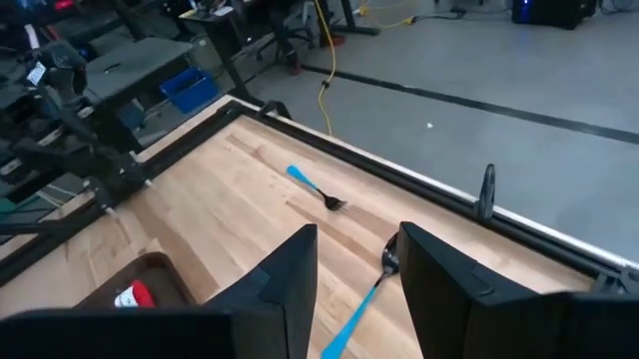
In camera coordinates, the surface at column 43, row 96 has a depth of 21.2 in.
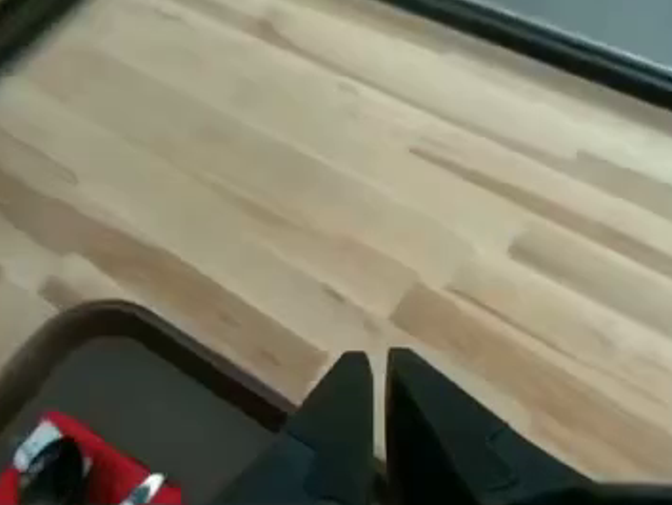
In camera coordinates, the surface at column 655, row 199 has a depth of 18.4 in.
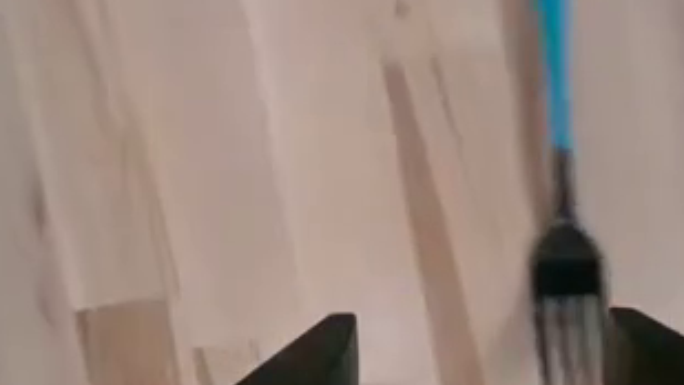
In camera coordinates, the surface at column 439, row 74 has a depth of 9.8 in.
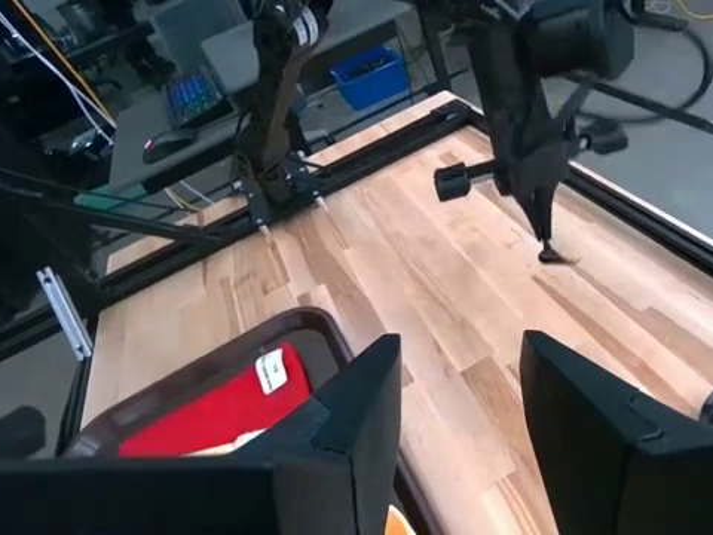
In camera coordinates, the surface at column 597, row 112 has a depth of 89.4 in.
